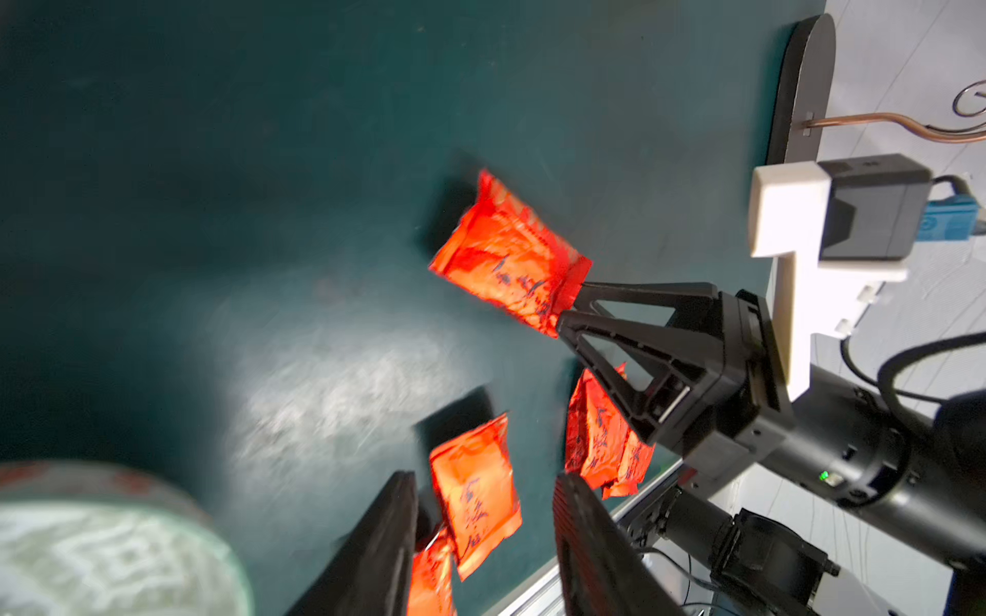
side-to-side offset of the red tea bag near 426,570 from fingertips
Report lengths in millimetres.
34 mm to the left
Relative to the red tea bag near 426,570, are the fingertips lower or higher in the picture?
higher
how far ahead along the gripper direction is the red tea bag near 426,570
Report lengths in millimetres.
46 mm
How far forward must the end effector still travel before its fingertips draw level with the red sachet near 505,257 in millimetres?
104 mm
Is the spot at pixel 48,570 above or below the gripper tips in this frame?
below
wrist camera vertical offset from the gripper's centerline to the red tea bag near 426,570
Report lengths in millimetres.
126 mm down
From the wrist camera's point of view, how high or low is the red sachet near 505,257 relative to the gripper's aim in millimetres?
26 mm up
